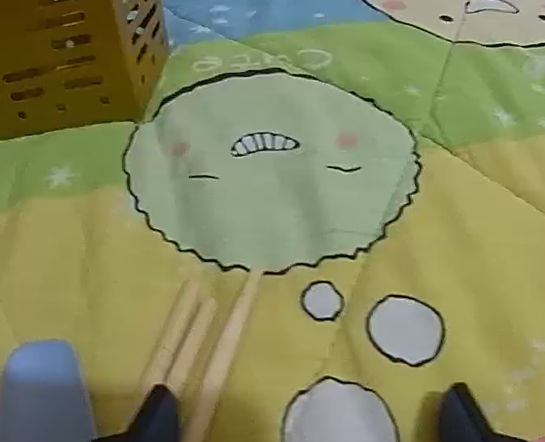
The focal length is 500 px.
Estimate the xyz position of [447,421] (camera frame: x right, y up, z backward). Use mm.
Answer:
(41, -47, -104)

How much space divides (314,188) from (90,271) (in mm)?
81

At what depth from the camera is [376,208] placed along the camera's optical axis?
16.5cm

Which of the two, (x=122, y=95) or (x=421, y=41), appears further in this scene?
(x=421, y=41)

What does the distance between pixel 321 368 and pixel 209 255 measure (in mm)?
52

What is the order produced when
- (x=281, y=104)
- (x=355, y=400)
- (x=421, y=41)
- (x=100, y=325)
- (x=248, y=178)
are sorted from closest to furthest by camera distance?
(x=355, y=400) → (x=100, y=325) → (x=248, y=178) → (x=281, y=104) → (x=421, y=41)

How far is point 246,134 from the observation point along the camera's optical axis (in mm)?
196

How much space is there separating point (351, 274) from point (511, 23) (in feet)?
0.664

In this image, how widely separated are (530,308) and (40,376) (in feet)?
0.472

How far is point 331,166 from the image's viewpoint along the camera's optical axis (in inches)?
7.10

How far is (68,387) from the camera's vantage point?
12.4cm

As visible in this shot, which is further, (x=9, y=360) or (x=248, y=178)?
(x=248, y=178)

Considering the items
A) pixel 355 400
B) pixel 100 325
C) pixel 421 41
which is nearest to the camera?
pixel 355 400

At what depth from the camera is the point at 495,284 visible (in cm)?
13.9

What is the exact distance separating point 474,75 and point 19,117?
8.57 inches

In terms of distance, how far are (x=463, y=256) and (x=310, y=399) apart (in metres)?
0.066

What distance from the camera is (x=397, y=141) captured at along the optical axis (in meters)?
0.188

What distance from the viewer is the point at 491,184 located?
0.168 m

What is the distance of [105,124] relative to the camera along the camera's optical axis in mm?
216

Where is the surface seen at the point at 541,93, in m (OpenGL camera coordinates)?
(0.123, 0.062, -0.201)

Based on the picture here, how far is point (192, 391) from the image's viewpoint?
4.99 inches

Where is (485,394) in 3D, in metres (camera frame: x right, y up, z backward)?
(0.055, -0.045, -0.116)

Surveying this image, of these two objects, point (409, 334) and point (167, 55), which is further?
point (167, 55)
